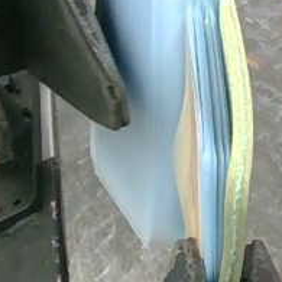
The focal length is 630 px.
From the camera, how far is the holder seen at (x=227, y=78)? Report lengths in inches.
4.8
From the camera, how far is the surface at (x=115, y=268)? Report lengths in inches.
15.1
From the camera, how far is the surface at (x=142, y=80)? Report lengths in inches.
7.3
